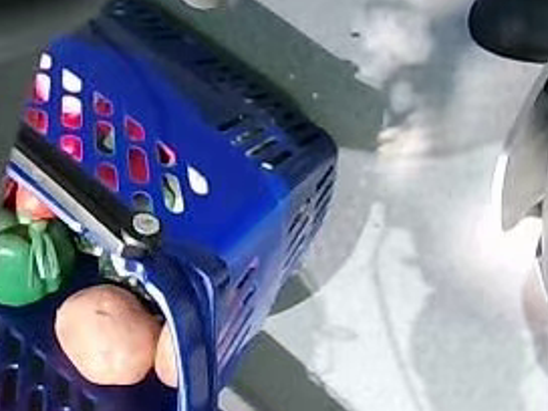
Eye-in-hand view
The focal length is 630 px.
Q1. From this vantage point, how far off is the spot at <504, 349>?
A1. about 68.4 cm

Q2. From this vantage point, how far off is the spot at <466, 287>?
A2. about 67.4 cm

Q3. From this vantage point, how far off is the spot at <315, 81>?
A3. about 64.8 cm

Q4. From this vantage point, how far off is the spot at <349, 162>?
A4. about 66.9 cm

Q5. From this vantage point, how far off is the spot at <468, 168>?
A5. about 62.1 cm

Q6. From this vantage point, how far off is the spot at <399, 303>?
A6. about 71.4 cm

